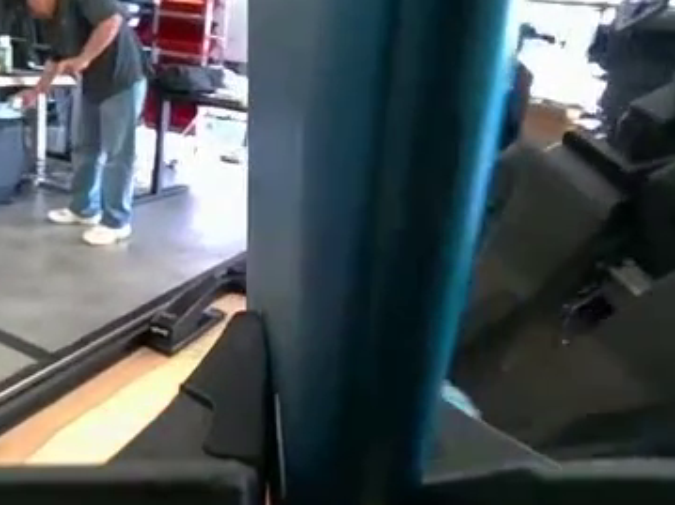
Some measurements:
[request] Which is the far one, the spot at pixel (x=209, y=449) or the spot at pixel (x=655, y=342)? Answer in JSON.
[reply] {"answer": "spot at pixel (x=655, y=342)"}
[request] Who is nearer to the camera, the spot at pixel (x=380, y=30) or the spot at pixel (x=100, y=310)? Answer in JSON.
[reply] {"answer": "spot at pixel (x=380, y=30)"}
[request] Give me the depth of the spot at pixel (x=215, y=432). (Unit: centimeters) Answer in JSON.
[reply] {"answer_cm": 6.3}
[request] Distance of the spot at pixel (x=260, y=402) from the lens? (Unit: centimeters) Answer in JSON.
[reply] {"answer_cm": 7.0}
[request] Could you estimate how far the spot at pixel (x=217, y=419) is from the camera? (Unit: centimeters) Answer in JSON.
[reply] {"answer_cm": 6.6}
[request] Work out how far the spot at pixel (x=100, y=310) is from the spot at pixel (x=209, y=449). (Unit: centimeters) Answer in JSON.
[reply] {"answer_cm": 290.9}
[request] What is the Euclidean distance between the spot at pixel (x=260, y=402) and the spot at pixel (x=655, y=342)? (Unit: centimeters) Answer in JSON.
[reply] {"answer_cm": 10.9}
